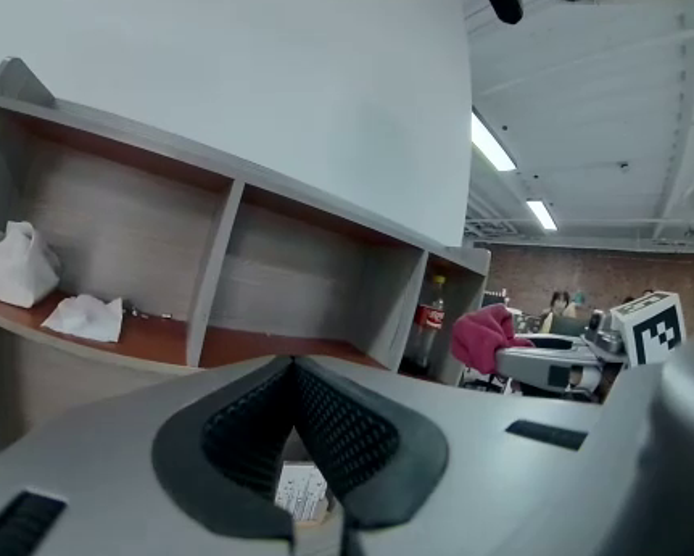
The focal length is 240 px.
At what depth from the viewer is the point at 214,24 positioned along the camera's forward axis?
0.23 meters

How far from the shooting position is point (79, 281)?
0.22m

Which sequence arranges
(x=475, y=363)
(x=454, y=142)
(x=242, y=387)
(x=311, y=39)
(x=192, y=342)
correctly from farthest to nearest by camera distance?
(x=454, y=142) > (x=311, y=39) > (x=475, y=363) > (x=192, y=342) > (x=242, y=387)

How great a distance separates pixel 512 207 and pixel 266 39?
15.995ft

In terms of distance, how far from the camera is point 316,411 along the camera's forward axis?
9.5 cm

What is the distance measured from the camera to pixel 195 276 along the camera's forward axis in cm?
31.6

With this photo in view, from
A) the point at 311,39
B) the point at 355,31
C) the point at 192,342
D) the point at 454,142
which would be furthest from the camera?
the point at 454,142

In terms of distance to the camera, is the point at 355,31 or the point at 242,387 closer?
the point at 242,387

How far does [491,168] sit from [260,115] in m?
3.55

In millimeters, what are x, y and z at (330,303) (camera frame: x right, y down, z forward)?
(-30, 50, 471)

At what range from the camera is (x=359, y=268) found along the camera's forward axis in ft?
1.63

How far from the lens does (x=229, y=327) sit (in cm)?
36.2

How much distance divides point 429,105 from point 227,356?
0.74 m

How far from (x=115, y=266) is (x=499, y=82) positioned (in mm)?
2671

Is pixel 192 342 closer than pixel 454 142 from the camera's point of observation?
Yes

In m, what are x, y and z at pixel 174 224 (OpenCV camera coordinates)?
(-0.244, -0.070, 0.284)

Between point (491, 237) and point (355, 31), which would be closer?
point (355, 31)

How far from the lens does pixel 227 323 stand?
0.36 m

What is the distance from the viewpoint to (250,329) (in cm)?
38.4

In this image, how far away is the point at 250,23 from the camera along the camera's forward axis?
26.7cm

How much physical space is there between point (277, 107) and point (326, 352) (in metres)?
0.43

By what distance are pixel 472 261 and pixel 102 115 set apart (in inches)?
30.56

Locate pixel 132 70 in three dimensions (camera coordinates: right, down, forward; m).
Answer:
(-0.309, -0.301, 0.187)
